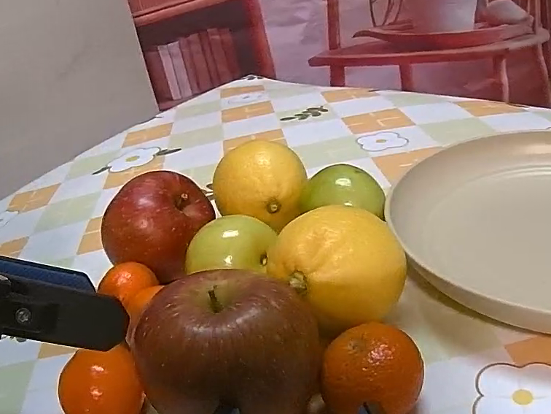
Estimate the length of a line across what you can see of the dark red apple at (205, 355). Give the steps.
True span ~ 6.1 cm
Opposite edges: (135, 355), (321, 355)
Span in pixels = 321 - 135 = 186 px
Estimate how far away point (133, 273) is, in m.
0.255
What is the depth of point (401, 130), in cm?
44.0
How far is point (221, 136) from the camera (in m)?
0.508
